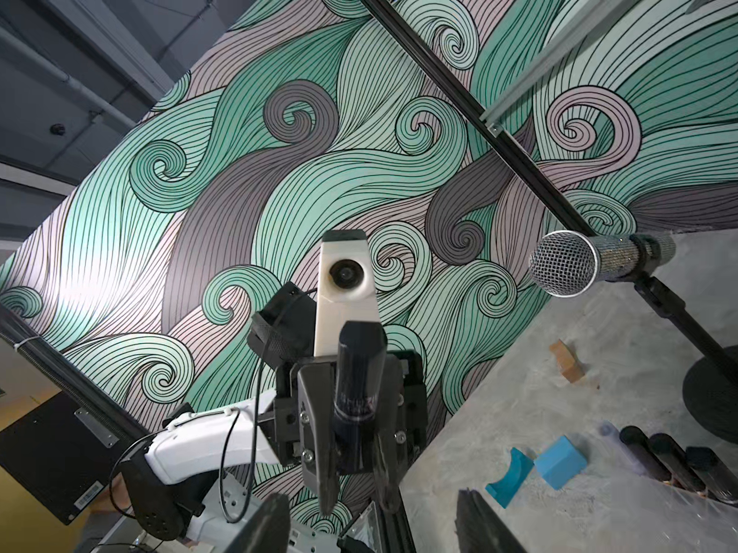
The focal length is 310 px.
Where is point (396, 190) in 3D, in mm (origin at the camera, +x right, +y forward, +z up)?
(66, 725, 188)

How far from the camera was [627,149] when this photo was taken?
0.538 meters

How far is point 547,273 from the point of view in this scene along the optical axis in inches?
10.45

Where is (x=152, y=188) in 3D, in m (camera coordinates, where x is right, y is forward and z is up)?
(-0.456, 0.650, 0.174)

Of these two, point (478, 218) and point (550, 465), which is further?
point (478, 218)

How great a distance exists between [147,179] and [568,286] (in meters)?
0.767

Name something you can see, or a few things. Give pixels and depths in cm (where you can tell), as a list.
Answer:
- microphone (564, 264): 25.9 cm
- held lipstick (356, 383)

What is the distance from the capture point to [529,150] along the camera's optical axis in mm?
708

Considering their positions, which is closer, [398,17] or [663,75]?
[663,75]

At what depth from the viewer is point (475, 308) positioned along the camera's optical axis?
758 millimetres

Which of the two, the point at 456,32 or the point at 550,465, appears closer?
the point at 550,465

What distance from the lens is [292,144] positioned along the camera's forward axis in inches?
27.38

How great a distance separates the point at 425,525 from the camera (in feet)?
1.717

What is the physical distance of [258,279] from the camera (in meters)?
0.690

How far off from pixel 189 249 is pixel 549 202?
0.823 metres

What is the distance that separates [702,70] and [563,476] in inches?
20.42

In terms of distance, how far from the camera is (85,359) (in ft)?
2.100

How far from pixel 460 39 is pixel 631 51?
1.145 ft
